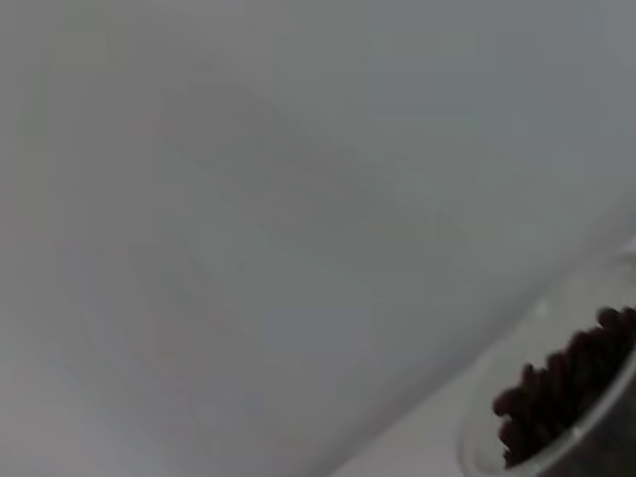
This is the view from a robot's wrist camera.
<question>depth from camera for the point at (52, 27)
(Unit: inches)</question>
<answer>21.2 in</answer>
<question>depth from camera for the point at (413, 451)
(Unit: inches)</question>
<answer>21.8 in</answer>
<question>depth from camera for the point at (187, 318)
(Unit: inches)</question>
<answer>24.3 in</answer>
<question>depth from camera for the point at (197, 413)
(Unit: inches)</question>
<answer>25.8 in</answer>
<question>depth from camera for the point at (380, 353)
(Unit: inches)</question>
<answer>23.7 in</answer>
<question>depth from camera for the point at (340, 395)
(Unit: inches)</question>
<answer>24.6 in</answer>
